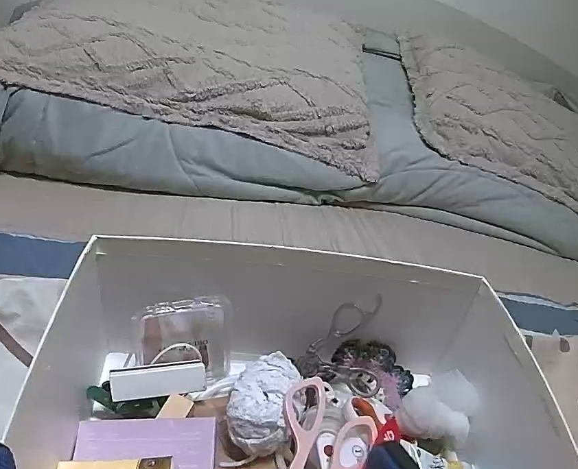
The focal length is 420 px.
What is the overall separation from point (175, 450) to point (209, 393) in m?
0.065

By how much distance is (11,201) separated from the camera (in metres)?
0.485

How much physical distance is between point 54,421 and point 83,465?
3.0cm

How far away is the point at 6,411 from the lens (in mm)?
237

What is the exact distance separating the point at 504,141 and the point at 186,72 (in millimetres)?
584

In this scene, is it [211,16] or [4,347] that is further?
[211,16]

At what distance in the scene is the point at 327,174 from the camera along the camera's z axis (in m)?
0.646

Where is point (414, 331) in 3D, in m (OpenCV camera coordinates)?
(0.107, 0.075, 0.335)

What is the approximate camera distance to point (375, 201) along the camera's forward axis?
2.273 ft

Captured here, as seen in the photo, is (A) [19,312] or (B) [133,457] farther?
(A) [19,312]

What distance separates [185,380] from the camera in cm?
25.7

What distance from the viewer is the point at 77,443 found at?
0.217 m

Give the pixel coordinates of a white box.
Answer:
(55, 337)

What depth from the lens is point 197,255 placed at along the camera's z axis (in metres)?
0.279

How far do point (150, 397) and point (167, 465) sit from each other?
7.0 cm

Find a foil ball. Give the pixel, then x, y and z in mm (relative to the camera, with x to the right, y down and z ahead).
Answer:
(259, 403), at (-15, 98, 233)

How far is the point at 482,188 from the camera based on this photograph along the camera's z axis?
719 millimetres

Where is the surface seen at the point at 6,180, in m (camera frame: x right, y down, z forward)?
(-0.413, -0.102, 0.531)

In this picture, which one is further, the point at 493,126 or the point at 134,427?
the point at 493,126
